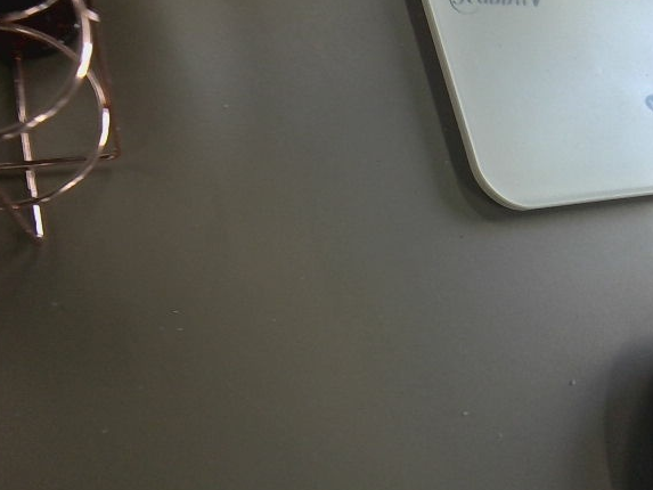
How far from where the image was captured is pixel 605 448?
1.121 ft

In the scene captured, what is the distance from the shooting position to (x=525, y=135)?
38.8 cm

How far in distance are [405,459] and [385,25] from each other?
286mm

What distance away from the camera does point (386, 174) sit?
344 millimetres

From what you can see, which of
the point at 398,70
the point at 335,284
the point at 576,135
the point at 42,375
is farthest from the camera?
the point at 576,135

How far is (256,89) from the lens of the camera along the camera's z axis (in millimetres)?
330

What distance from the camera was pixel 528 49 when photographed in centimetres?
41.2

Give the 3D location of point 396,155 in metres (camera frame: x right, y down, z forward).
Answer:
(0.046, -0.059, 0.350)

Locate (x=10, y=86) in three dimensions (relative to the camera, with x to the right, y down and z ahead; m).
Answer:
(-0.171, -0.086, 0.283)

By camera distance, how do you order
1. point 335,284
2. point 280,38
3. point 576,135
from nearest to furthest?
point 335,284 → point 280,38 → point 576,135

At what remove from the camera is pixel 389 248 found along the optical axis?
1.084 feet

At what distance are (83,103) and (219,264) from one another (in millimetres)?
119

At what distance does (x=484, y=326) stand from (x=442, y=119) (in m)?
0.144

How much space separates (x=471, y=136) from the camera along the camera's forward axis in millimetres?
371

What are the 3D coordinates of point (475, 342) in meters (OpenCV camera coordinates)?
(0.093, 0.061, 0.332)

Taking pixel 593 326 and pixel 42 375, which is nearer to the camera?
pixel 42 375

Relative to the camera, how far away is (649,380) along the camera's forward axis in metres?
0.367

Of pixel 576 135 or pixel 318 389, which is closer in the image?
pixel 318 389

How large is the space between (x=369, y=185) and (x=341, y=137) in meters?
0.036

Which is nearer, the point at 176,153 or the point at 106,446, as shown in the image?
the point at 106,446

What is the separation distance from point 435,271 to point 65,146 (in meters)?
0.228

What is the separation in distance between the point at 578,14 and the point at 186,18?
0.321m

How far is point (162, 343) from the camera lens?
27.4 cm
